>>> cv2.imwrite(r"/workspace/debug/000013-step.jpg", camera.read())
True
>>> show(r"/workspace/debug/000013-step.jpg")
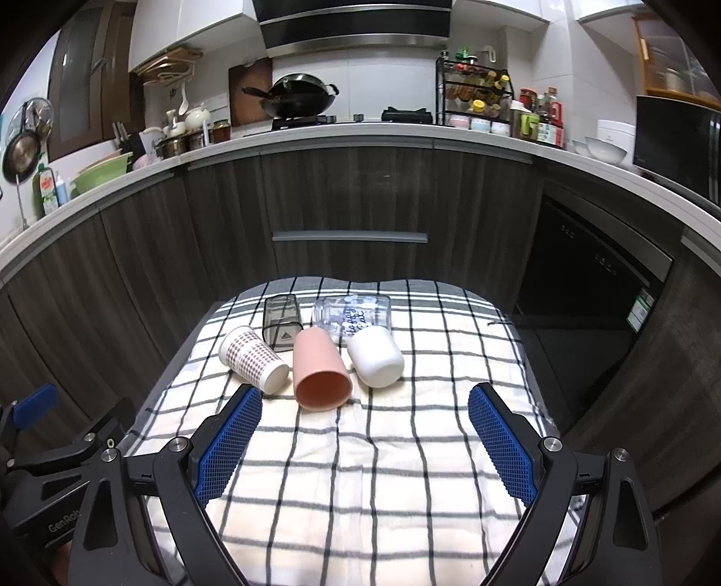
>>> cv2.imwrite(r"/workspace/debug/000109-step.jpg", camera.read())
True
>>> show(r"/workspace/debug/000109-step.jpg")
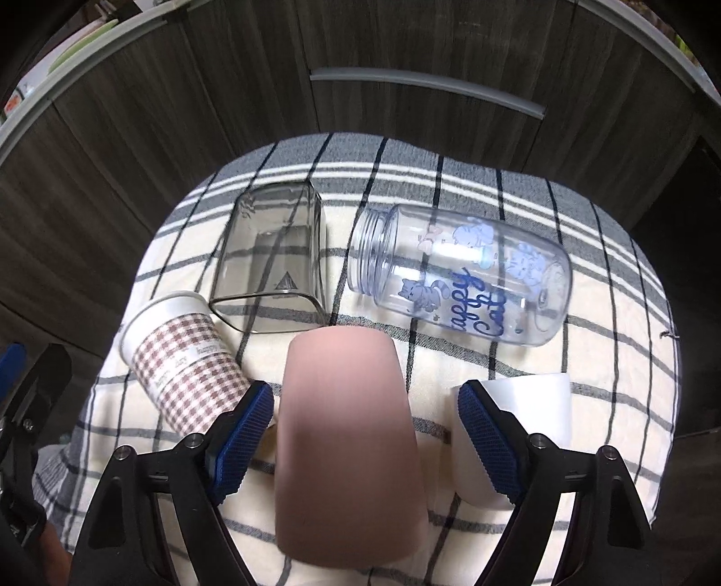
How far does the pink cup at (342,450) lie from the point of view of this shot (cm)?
9.7
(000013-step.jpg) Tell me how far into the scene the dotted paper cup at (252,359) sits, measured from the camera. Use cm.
34.9
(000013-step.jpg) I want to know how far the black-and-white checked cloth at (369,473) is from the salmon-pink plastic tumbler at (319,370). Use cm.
13.5
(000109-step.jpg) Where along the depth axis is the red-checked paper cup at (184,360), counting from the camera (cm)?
12.1
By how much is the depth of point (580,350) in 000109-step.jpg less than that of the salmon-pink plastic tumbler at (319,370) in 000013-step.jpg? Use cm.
14.9
